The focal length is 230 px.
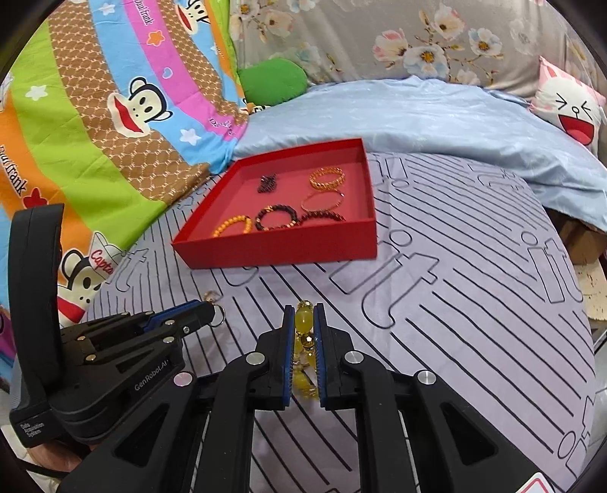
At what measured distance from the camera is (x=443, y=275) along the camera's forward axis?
0.19m

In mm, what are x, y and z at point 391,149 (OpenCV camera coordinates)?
(166, -203, 396)

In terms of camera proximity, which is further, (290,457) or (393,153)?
(393,153)

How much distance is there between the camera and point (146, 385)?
7.5cm

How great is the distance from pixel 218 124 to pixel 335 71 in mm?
728

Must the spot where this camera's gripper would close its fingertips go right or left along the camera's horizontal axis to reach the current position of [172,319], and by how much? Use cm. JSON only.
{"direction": "left", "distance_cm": 9.2}

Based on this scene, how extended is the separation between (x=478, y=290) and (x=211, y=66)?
0.94 m

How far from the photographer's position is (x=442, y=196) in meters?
0.27

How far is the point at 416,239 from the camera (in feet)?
0.77

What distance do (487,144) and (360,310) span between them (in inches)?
16.37

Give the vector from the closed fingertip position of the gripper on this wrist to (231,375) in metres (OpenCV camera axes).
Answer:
(-0.024, 0.001, -0.064)

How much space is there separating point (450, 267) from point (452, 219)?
76 millimetres

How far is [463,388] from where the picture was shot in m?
0.12

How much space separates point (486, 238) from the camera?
0.20 meters

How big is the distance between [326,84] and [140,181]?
100.3cm

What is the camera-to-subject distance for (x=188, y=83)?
0.53 meters

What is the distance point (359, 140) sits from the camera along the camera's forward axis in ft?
1.17

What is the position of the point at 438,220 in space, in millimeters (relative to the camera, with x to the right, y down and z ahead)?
(159, -42, 245)

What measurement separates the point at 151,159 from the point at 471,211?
2.042 ft

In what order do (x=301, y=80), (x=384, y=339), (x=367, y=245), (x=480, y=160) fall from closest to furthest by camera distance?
(x=384, y=339), (x=367, y=245), (x=480, y=160), (x=301, y=80)

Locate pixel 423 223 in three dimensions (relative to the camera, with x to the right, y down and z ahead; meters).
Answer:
(0.138, -0.037, 0.248)

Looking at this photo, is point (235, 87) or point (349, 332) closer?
point (349, 332)

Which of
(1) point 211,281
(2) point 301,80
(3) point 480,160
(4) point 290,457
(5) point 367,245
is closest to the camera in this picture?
(4) point 290,457

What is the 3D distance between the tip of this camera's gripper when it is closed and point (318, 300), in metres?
0.09

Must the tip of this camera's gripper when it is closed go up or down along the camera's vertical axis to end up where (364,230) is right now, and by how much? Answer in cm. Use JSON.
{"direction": "up", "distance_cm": 5.9}

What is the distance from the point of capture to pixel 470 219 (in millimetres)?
231

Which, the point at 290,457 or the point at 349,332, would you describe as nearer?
the point at 290,457
